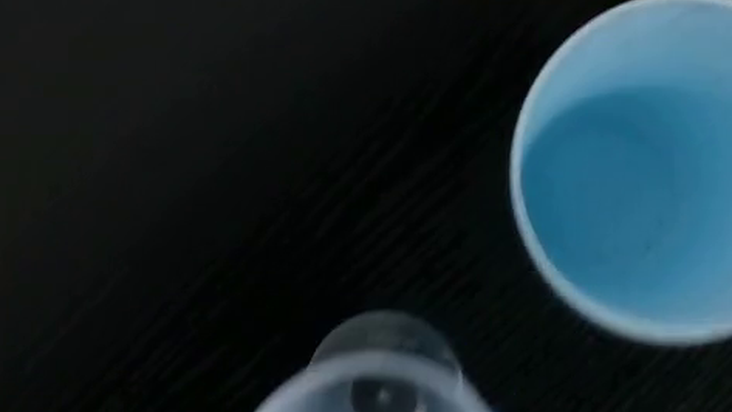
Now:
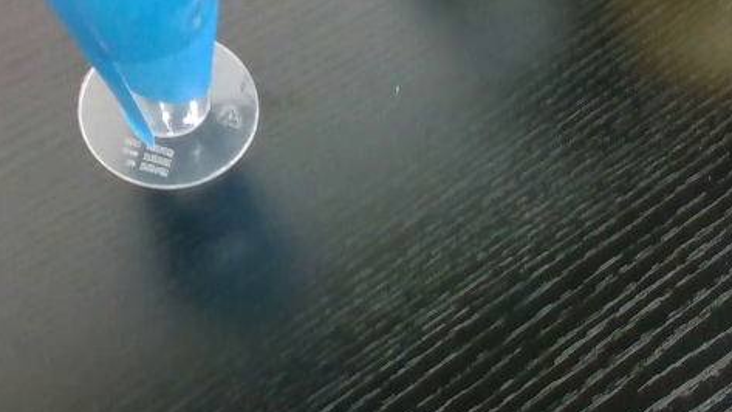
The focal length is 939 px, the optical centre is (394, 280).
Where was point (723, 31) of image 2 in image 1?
out of view
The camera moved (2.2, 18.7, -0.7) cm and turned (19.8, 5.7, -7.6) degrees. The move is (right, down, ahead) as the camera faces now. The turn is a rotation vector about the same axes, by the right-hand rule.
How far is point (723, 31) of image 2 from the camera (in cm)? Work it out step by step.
Same point in image 1: out of view, so can't triangulate
Depth ≈ 31.1 cm
